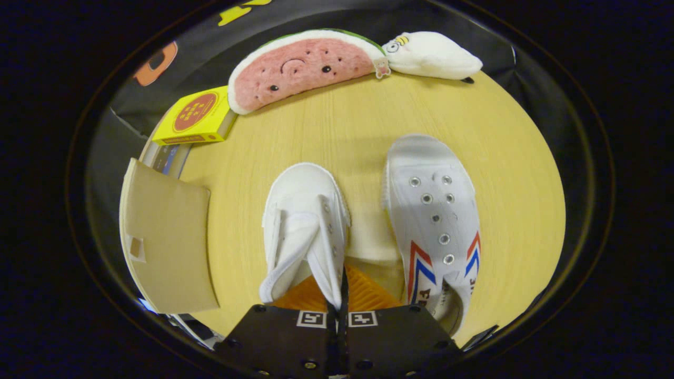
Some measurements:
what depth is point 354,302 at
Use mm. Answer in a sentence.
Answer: The depth of point 354,302 is 80 mm.
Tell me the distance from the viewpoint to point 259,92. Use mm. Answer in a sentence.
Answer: The distance between the lens and point 259,92 is 212 mm.
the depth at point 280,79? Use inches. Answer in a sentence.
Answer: In this image, the depth of point 280,79 is roughly 7.8 in.
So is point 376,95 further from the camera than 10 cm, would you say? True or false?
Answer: true
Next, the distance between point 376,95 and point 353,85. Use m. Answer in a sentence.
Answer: The 3D distance between point 376,95 and point 353,85 comes to 0.061 m.
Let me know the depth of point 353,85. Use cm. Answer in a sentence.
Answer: Along the camera's viewing axis, point 353,85 is 25.2 cm out.
